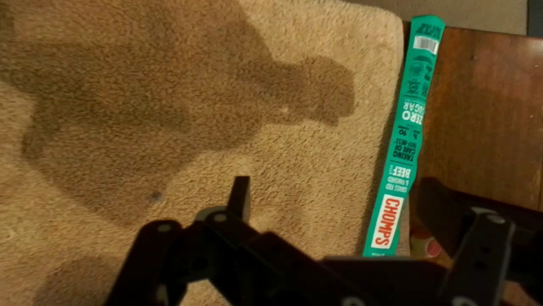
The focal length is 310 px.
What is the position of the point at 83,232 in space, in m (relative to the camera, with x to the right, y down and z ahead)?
(-0.127, 0.052, 0.209)

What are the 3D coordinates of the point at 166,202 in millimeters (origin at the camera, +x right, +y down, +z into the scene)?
(-76, 34, 222)

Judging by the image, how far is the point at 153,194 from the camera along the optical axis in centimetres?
21.9

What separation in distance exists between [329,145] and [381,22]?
0.109m

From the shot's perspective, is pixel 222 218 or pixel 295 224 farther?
pixel 295 224

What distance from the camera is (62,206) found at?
8.01 inches

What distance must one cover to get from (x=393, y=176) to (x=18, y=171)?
0.879 ft

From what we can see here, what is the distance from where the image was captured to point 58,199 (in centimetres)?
20.2

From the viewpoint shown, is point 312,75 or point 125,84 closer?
point 125,84

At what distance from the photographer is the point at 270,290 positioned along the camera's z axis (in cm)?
9.0

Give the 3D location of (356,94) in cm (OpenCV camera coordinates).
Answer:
(6.8, -4.9, 25.6)

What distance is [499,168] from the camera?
0.318 m

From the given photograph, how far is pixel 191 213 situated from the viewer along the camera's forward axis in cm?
22.8

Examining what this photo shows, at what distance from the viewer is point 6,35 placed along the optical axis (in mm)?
184

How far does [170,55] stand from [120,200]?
0.343ft

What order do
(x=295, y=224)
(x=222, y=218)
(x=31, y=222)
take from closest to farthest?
(x=222, y=218) → (x=31, y=222) → (x=295, y=224)

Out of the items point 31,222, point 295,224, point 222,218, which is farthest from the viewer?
point 295,224

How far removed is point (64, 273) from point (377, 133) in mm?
256

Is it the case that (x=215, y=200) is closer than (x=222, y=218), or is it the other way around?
(x=222, y=218)

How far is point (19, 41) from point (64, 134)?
60 millimetres

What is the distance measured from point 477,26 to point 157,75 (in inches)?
11.59

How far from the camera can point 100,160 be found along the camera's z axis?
207 mm

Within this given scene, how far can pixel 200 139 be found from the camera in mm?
224
